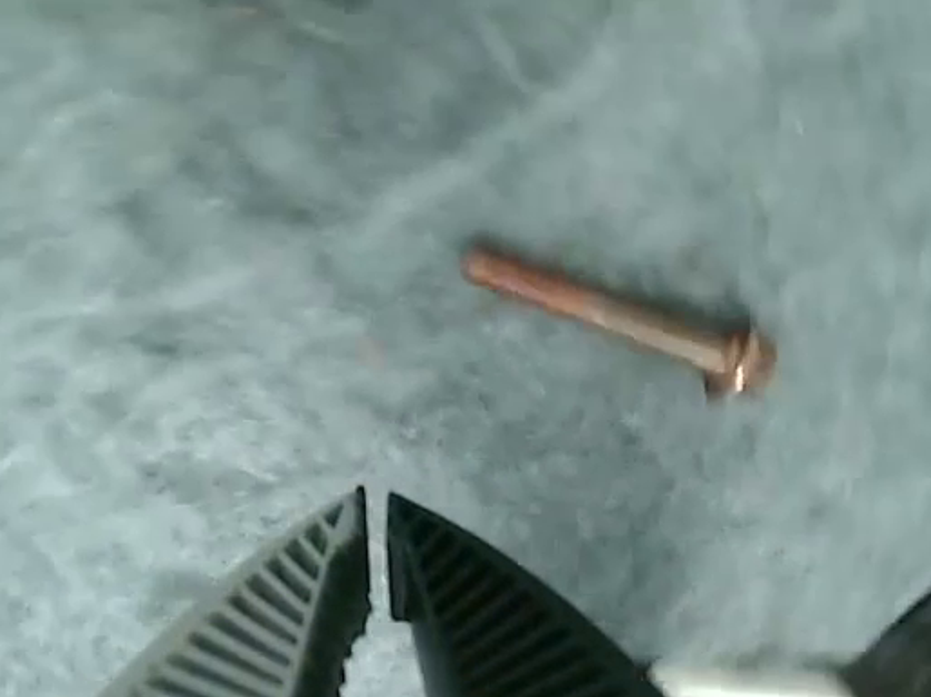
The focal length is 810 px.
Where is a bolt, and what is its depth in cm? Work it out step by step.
Location: (614, 321)
Edge pixels: (503, 294), (770, 374)
Size in pixels = sqrt((770 - 503)^2 + (374 - 294)^2) = 279 px
Actual size ≈ 6.9 cm
Depth = focal length * actual size / size in pixels = 810 * 6.9 / 279 = 20.0 cm
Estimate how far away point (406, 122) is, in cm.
18.1
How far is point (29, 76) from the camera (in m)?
0.179
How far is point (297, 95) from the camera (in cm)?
17.9
